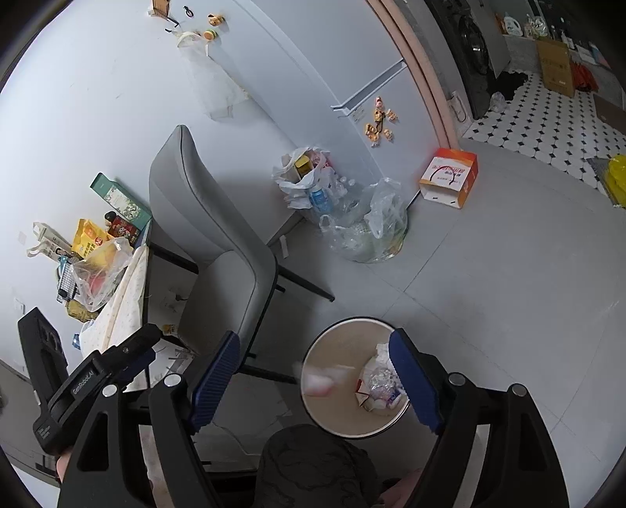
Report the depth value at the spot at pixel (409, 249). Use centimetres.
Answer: 94.4 centimetres
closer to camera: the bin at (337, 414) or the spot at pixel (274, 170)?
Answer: The bin at (337, 414)
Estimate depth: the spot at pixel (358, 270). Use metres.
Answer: 1.042 metres
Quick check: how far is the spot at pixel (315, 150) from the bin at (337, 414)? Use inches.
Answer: 40.4 inches
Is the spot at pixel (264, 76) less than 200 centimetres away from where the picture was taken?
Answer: Yep
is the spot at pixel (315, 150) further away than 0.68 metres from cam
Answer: Yep
